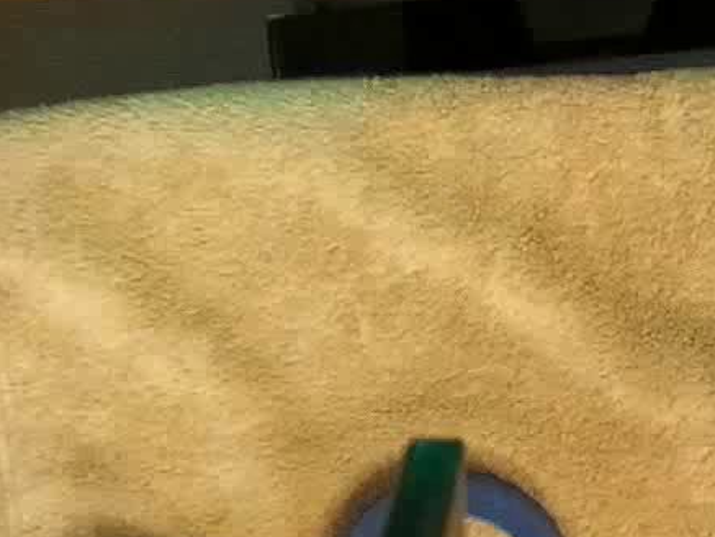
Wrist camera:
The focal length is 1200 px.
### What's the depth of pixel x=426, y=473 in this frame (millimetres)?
Around 142 mm.

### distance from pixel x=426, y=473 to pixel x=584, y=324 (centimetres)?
roughly 39.0 cm

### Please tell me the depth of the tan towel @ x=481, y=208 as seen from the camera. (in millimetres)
Depth: 526 mm.

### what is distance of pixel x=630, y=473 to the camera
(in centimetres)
About 52.2 cm.

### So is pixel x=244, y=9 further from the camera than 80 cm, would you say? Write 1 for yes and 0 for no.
1

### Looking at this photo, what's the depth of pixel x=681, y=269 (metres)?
It's 0.512 m away.

